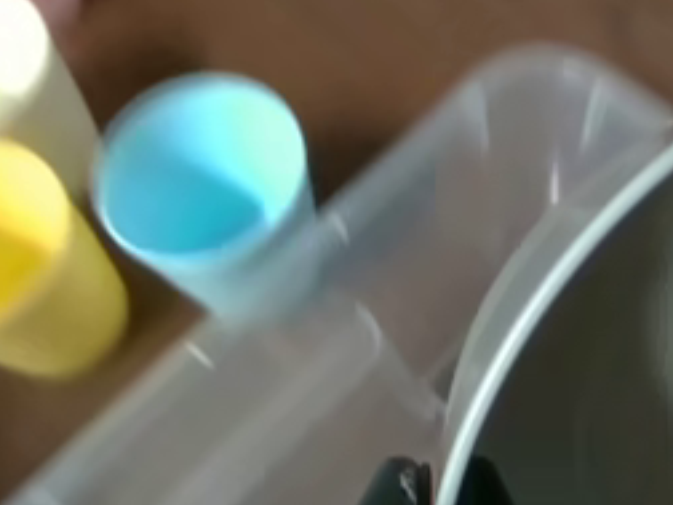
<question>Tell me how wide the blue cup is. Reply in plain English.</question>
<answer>Something like 0.077 m.</answer>
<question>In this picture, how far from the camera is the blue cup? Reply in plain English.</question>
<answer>I'd estimate 0.348 m.</answer>
